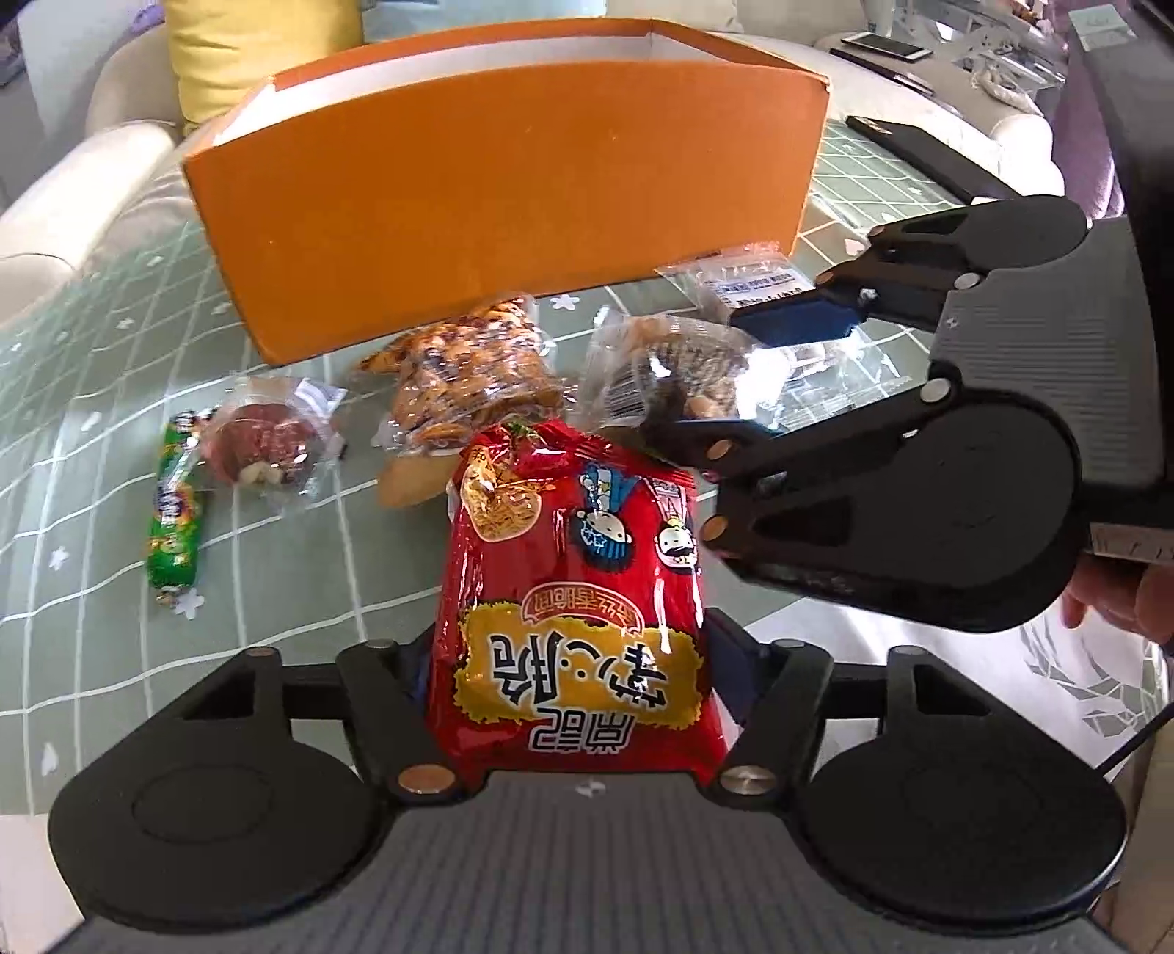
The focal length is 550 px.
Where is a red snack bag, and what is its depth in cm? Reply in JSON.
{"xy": [569, 650], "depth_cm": 11.7}
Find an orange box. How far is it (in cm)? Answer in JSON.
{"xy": [401, 183], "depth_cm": 18.1}
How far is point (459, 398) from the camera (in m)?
0.188
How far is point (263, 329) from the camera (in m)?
0.208
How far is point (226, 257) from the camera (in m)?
0.173
